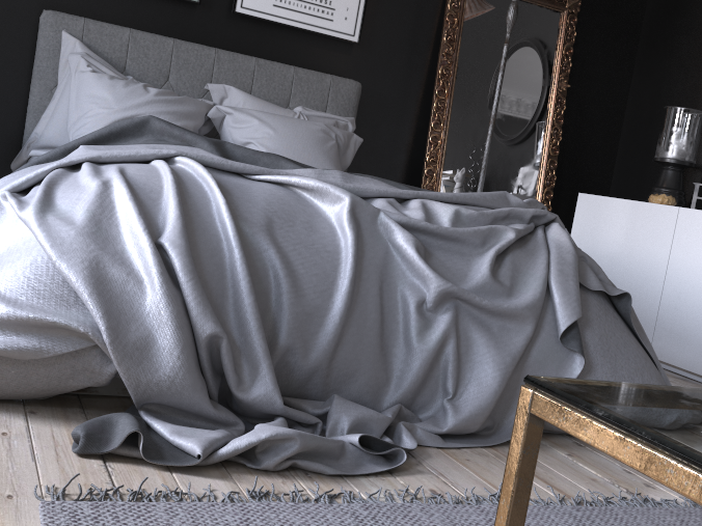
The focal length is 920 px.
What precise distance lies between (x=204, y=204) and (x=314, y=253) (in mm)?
349

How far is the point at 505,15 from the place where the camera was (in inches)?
232

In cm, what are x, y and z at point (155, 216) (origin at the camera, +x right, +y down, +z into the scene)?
(-54, -13, 261)

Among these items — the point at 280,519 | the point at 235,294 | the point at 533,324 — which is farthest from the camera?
the point at 533,324

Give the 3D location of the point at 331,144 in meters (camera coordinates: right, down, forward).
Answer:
(-0.10, -0.63, 4.94)

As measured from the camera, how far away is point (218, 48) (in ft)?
17.4

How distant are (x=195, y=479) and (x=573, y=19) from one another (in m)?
4.89

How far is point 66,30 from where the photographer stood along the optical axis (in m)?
4.85

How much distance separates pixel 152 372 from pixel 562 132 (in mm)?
4525

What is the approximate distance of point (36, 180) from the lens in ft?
9.25

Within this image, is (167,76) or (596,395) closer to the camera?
(596,395)

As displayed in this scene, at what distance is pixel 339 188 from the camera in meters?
2.89

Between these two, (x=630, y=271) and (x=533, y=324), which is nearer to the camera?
(x=533, y=324)

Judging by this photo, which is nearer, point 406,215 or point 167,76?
point 406,215

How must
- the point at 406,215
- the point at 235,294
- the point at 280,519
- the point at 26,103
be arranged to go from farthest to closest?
the point at 26,103 → the point at 406,215 → the point at 235,294 → the point at 280,519

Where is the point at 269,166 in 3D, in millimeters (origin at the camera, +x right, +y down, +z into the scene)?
(-284, -339, 3259)

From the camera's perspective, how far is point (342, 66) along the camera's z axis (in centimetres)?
560

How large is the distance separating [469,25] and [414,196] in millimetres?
2931

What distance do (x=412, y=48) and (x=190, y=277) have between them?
3673 millimetres

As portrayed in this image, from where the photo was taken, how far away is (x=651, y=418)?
2.76 ft

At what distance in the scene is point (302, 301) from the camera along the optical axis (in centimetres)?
266

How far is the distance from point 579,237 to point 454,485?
11.8ft

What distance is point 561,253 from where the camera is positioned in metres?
3.12
